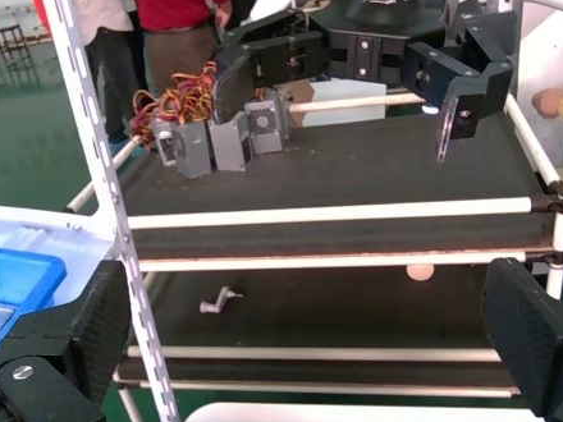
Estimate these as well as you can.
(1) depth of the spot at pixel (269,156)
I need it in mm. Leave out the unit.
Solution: 1551
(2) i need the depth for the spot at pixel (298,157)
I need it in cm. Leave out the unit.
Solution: 151.6
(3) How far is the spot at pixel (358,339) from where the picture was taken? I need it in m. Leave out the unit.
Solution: 1.412
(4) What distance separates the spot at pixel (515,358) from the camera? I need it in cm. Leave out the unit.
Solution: 13.8
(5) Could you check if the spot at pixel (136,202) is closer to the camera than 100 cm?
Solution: Nope
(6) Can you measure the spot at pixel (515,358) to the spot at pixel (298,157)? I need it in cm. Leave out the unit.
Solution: 138.9
